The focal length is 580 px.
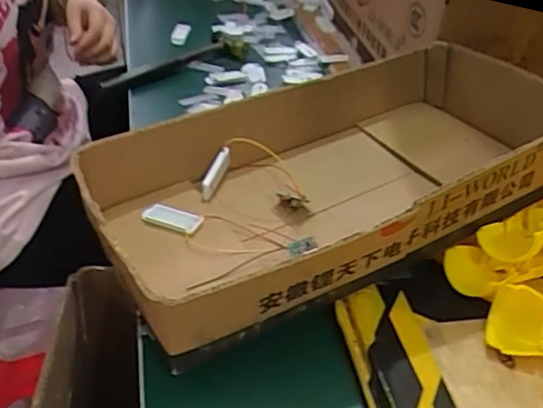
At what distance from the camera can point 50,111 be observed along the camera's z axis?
2.892 feet

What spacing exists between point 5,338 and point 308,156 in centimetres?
102.5

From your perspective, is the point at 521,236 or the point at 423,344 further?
the point at 521,236

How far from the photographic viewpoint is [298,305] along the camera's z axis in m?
0.43

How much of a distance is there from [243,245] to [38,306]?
1.04 m

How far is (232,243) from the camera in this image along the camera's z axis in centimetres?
50.8

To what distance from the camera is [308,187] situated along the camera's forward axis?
22.02 inches

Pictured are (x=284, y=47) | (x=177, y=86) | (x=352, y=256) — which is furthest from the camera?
(x=284, y=47)

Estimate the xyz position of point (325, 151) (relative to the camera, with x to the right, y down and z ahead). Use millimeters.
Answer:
(56, -55, 611)

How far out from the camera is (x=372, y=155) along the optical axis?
57.8 centimetres

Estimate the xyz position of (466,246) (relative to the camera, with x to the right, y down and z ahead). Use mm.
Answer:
(169, 36, 507)

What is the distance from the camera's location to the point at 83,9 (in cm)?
74.8

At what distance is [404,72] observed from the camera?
0.66 meters

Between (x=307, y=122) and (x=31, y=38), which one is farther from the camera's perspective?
(x=31, y=38)

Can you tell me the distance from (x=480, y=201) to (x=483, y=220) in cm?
3.1

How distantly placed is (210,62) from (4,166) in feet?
1.02

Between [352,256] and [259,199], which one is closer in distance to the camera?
[352,256]

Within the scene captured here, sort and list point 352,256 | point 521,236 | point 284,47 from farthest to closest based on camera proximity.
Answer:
point 284,47 > point 521,236 > point 352,256

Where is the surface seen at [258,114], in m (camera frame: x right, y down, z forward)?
(-0.013, -0.089, 0.579)

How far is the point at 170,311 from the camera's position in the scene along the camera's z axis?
0.36 metres

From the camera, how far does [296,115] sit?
1.996 feet

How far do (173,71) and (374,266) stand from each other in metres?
0.44

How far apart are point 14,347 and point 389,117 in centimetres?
107.0
